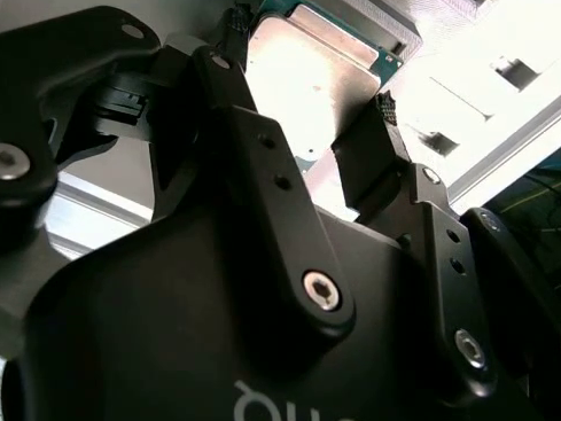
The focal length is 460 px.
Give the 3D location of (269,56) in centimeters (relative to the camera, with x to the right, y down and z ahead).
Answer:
(-0.4, -4.9, 14.3)

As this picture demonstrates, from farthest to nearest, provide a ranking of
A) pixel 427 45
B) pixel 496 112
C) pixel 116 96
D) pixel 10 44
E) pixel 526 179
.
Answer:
pixel 526 179 → pixel 496 112 → pixel 427 45 → pixel 116 96 → pixel 10 44

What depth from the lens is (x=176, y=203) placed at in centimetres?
11.0

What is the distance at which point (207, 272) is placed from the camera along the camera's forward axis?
7.3cm

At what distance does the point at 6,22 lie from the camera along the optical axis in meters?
0.153

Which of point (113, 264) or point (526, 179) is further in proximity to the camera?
point (526, 179)

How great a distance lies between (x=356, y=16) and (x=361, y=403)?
4.62 inches

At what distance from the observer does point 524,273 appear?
11.2cm

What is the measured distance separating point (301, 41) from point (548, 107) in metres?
0.112

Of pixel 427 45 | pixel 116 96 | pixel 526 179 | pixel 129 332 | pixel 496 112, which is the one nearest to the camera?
pixel 129 332

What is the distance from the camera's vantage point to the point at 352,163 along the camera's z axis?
0.510ft

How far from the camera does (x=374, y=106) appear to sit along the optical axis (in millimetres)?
153

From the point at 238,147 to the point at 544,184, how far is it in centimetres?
140.3

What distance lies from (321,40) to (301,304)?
10.1cm

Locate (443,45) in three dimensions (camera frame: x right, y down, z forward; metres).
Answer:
(0.059, -0.060, 0.162)

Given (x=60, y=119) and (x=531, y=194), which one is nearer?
(x=60, y=119)

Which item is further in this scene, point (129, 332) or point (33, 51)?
point (33, 51)

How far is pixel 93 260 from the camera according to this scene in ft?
0.215

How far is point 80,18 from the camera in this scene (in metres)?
0.099

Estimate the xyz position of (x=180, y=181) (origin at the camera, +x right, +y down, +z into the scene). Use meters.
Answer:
(-0.024, -0.007, 0.110)

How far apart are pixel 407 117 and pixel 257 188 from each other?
0.128 meters

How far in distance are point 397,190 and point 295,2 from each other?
65mm

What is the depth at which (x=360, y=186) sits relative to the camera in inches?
5.80
